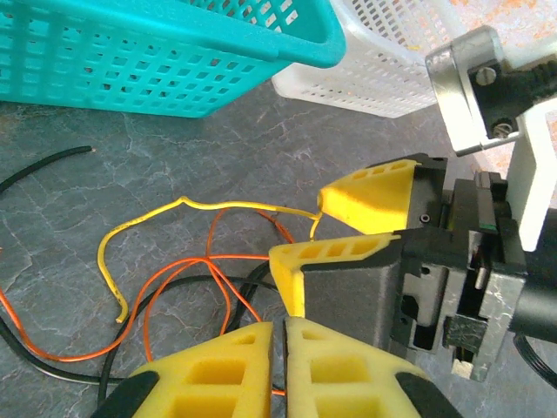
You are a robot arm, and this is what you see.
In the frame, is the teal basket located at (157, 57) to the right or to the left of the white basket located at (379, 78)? left
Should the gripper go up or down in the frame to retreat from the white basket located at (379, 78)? down
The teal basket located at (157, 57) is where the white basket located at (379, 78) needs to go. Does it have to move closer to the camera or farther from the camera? closer
